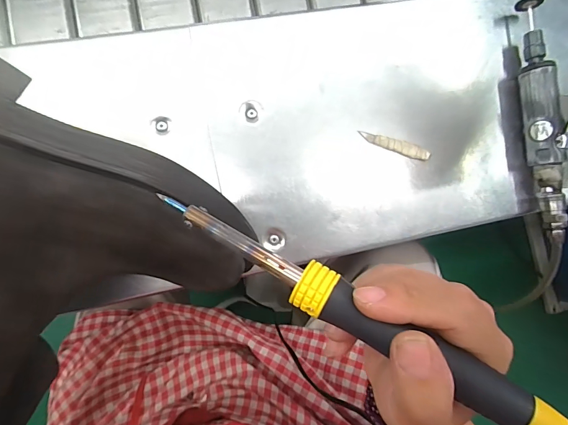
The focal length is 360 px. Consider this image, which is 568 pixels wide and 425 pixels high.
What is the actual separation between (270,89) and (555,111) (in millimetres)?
293

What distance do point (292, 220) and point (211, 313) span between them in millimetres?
186

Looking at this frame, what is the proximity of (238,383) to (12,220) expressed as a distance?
31.7 cm

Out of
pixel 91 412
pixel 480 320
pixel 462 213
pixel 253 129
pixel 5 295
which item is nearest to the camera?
pixel 480 320

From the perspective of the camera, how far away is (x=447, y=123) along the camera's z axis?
14.92 inches

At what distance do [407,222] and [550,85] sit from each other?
0.20 m

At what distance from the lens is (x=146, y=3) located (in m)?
0.38

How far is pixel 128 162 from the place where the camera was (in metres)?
0.20

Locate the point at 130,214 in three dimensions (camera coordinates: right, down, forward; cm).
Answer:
(-8.8, 0.1, 20.2)

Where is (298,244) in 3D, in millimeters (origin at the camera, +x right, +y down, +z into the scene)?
(14, 31, 351)

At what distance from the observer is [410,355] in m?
0.14

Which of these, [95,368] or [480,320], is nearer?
[480,320]

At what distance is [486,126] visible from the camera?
379 millimetres

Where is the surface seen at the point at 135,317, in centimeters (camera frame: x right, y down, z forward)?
(-19.1, 13.6, 46.2)

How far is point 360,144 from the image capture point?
36.2 cm

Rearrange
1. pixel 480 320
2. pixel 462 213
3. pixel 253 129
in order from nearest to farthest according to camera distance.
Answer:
pixel 480 320 → pixel 253 129 → pixel 462 213

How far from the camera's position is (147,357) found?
453mm

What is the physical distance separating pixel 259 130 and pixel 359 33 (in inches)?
6.20

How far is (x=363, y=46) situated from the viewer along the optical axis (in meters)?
0.38

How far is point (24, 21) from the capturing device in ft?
1.19

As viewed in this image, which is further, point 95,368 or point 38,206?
point 95,368

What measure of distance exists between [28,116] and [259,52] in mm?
238

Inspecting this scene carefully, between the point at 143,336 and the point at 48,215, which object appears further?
the point at 143,336
